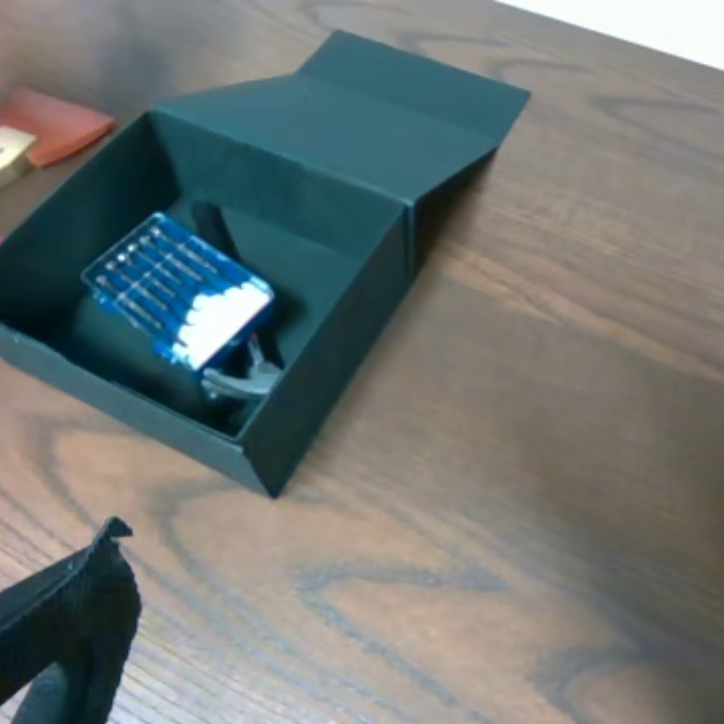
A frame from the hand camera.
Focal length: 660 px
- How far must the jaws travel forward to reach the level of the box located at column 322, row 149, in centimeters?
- 38.4 cm.
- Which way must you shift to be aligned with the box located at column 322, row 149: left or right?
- Left.
